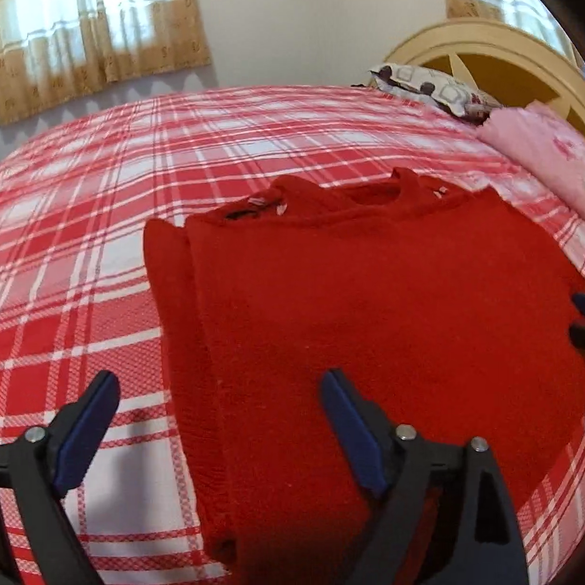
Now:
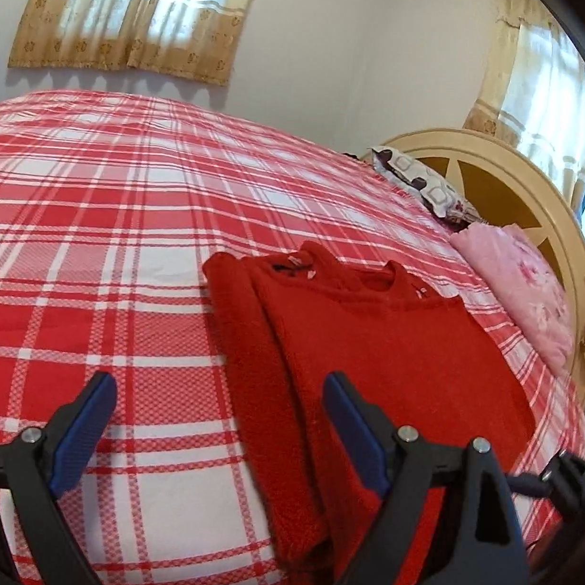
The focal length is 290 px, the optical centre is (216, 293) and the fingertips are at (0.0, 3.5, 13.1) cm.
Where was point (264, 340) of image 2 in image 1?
[200, 297]
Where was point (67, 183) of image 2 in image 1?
[49, 212]
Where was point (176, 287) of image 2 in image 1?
[133, 270]
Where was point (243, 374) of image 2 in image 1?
[173, 340]
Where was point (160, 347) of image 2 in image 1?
[113, 329]
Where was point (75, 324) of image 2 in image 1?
[46, 329]
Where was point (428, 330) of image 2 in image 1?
[453, 236]
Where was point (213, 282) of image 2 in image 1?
[147, 254]
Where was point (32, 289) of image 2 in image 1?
[18, 311]
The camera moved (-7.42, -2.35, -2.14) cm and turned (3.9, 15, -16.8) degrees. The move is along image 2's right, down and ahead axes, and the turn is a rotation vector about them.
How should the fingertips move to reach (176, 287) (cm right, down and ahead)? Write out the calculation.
Match in image 1: (133, 270)
Lens distortion: small
Corrected for the turn = (133, 270) rotated by (-3.9, -15, 16.8) degrees = (53, 251)
Parallax in x = 53 - 176 = -123 px
Pixels from centre = 53 - 216 = -163 px
Depth = (focal length * move right - pixels from centre * move ahead) / parallax = (290 * (-7.42) - (-163) * (-2.14)) / (-123) = (-2151.8 - 348.82) / (-123) = -2500.62 / (-123) = 20.3 cm
Right of the camera = (x - centre x) * depth / focal length = (176 - 216) * 20.3 / 290 = -2.8 cm
Down from the camera = (y - centre y) * depth / focal length = (287 - 293) * 20.3 / 290 = -0.4 cm
From the fingertips = (right, down, depth) - fingertips = (-2.8, -0.4, 20.3) - (0.0, 3.5, 13.1) = (-2.8, -3.9, 7.2) cm
Between the fingers? no
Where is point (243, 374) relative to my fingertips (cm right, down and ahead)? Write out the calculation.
Match in image 1: (173, 340)
Lens distortion: small
Corrected for the turn = (173, 340) rotated by (-3.9, -15, 16.8) degrees = (74, 337)
Parallax in x = 74 - 243 = -169 px
Pixels from centre = 74 - 216 = -142 px
Depth = (focal length * move right - pixels from centre * move ahead) / parallax = (290 * (-7.42) - (-142) * (-2.14)) / (-169) = (-2151.8 - 303.88) / (-169) = -2455.68 / (-169) = 14.5 cm
Right of the camera: about 1.4 cm
Down from the camera: about 4.2 cm
From the fingertips = (right, down, depth) - fingertips = (1.4, 4.2, 14.5) - (0.0, 3.5, 13.1) = (1.4, 0.7, 1.4) cm
Between the fingers? maybe
